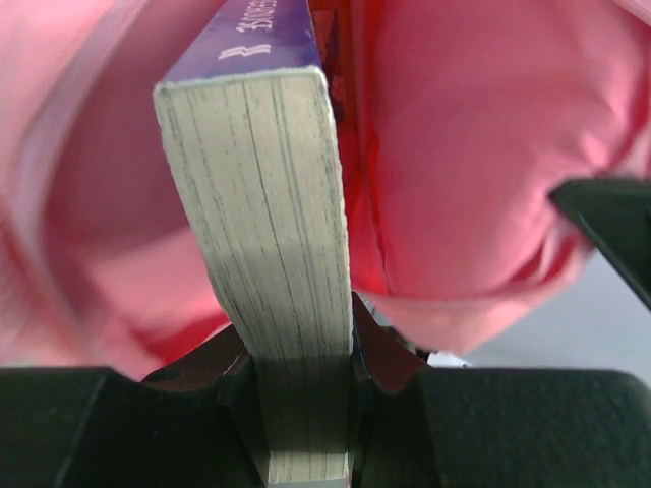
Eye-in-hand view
real distance the spot at <486, 255> to the spot at <331, 438>: 13.9 cm
the spot at <331, 438>/the spot at <497, 31> closer to camera: the spot at <331, 438>
the spot at <192, 367>/the spot at <430, 18> farther from lens: the spot at <430, 18>
line length the spot at <430, 18> to the spot at <477, 269>: 12.4 cm
